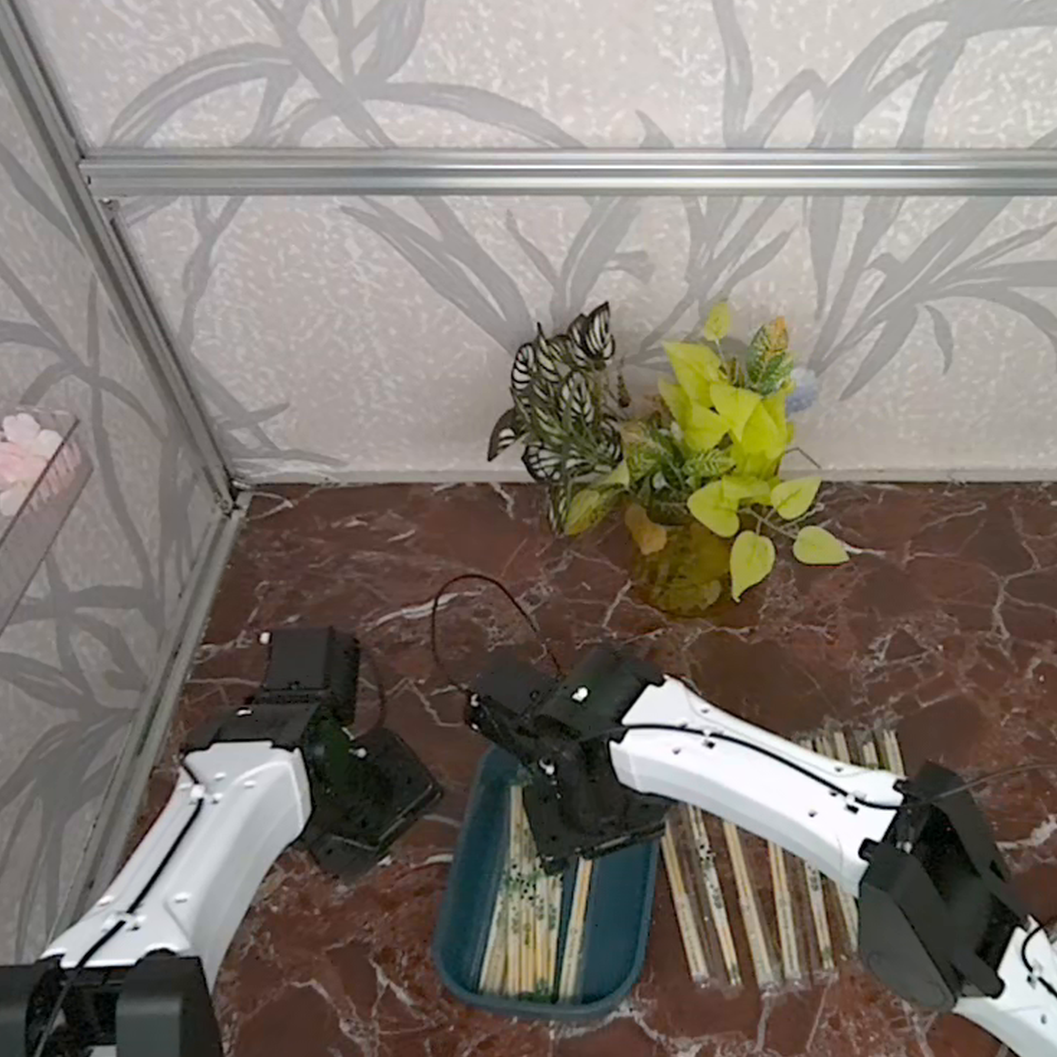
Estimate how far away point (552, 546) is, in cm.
117.1
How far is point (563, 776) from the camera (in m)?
0.70
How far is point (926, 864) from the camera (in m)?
0.64
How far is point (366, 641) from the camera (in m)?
1.09
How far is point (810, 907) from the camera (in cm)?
90.6
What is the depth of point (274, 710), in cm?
64.2
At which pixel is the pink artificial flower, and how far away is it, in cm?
(23, 467), 77.0 cm
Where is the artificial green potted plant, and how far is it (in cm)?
(694, 474), 92.9 cm
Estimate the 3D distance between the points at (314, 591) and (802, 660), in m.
0.52
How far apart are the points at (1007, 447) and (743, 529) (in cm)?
47.5
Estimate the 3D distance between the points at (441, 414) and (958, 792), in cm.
80.0
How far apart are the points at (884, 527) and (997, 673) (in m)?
0.22
